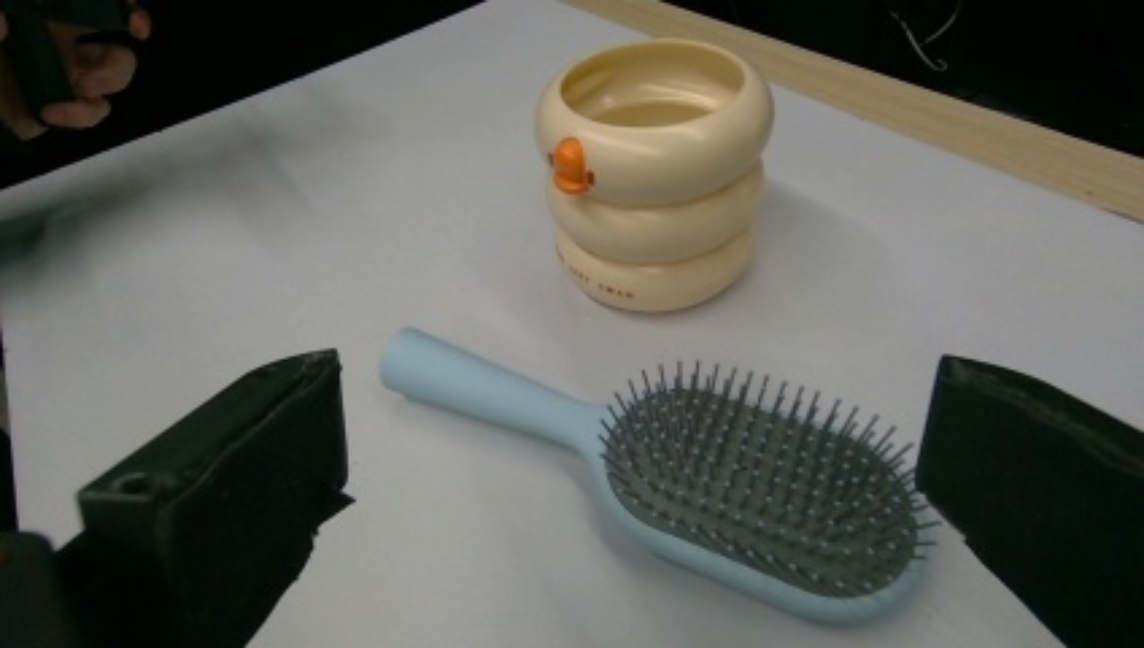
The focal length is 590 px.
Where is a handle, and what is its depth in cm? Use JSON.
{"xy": [430, 371], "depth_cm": 25.8}
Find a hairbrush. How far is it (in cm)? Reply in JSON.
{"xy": [764, 495], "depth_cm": 19.7}
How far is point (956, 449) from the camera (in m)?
0.075
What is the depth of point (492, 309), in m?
0.310
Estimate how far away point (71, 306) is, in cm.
35.3
